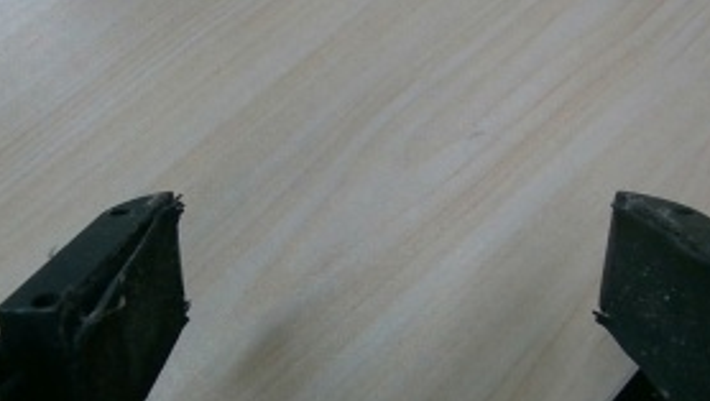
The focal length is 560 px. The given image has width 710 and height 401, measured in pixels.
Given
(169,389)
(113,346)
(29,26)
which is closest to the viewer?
(113,346)

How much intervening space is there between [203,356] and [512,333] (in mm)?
65

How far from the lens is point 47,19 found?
0.17 metres

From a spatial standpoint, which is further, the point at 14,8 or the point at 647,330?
the point at 14,8

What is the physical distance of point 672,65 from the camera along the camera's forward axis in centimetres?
13.5

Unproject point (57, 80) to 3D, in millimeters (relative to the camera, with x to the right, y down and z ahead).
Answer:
(-85, -34, 156)

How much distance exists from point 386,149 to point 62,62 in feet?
0.33

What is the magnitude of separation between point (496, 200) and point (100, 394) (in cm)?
8.9

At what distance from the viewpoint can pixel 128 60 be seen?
0.512 feet

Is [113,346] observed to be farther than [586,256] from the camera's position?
No

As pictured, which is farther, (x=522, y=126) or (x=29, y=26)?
(x=29, y=26)

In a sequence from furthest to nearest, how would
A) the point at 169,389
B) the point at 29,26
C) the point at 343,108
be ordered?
the point at 29,26
the point at 343,108
the point at 169,389

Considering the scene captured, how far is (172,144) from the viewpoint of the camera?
143mm

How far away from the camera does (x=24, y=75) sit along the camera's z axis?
158mm

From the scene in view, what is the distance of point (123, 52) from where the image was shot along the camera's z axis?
0.16 m

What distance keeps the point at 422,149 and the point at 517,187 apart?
24 mm

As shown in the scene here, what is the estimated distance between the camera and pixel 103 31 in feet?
0.53

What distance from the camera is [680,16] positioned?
0.462 feet

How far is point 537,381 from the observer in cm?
11.0

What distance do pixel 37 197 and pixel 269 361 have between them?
0.08m

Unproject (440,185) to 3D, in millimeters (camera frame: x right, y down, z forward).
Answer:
(20, -4, 129)

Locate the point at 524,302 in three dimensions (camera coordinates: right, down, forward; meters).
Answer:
(0.035, 0.021, 0.116)
